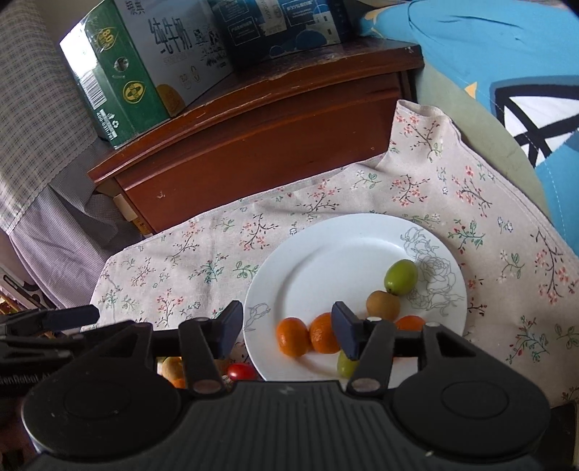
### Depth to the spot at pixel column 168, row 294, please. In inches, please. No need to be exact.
It's 13in away.

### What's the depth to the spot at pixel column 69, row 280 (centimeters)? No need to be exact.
Maybe 53cm.

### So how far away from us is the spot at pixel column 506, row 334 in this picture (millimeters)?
That's 158mm.

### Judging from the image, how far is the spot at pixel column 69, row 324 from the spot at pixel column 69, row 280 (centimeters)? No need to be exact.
It's about 54cm.

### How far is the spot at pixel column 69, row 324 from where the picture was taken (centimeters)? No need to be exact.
Around 16cm.

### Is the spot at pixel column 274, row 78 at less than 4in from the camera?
no

